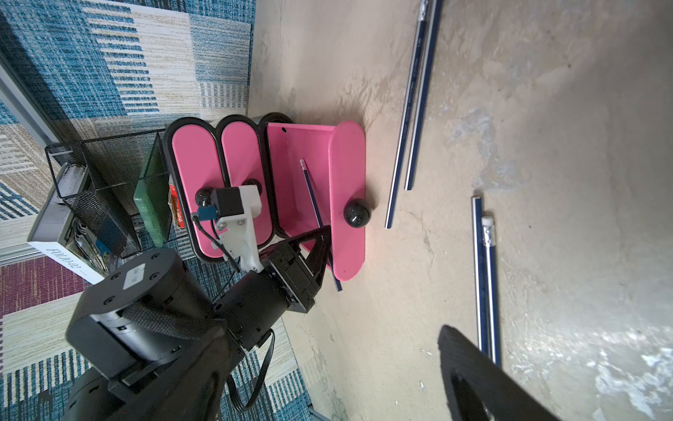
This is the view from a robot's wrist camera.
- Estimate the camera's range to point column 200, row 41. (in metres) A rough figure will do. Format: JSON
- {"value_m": 0.47}
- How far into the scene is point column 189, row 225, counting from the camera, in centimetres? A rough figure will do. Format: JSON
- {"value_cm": 34}
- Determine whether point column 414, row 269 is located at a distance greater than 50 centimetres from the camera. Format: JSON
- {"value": false}
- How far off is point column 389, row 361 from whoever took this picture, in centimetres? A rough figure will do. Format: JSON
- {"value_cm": 32}
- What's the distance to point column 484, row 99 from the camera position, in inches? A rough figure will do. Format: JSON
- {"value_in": 6}
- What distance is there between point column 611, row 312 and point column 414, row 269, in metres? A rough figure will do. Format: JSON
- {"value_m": 0.13}
